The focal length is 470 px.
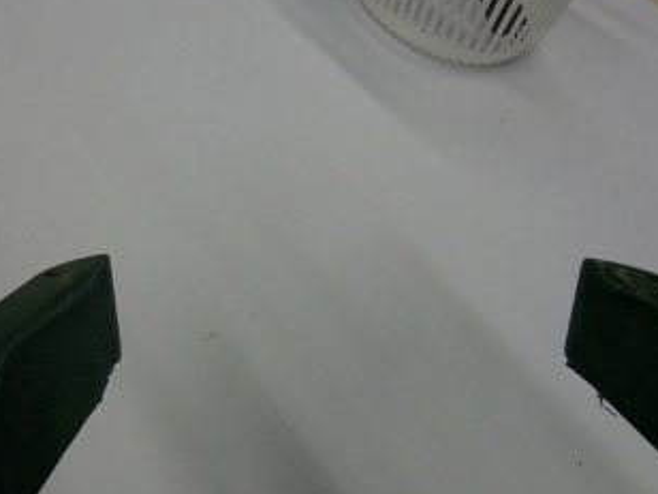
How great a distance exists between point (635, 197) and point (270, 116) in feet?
0.634

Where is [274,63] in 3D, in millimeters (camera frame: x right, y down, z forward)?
(-31, -103, 257)

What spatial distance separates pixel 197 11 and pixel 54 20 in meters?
0.080

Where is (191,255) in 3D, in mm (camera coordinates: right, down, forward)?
(-59, 4, 194)

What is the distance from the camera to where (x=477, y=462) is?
0.173m

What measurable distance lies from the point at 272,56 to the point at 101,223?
13.4 cm

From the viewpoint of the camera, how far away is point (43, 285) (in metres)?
0.071

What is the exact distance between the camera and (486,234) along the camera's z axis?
0.729ft

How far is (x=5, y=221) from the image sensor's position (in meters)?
0.188

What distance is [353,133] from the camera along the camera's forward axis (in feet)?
0.789

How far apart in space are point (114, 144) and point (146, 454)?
0.140 metres

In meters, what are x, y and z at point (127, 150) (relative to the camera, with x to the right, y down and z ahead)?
(-0.096, -0.046, 0.214)

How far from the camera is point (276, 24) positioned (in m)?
0.273

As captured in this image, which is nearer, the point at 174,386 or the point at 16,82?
the point at 174,386

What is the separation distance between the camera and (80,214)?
19.5 centimetres

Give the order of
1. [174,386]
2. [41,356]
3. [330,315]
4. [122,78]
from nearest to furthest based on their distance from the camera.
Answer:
1. [41,356]
2. [174,386]
3. [330,315]
4. [122,78]

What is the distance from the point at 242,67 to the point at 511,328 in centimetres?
19.0

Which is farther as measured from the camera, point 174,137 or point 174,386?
point 174,137

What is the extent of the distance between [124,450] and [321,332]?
8.2cm

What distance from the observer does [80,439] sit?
0.154 meters

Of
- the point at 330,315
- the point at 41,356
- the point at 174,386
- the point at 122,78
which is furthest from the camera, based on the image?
the point at 122,78

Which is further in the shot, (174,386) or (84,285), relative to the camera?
(174,386)

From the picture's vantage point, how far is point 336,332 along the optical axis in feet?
0.616
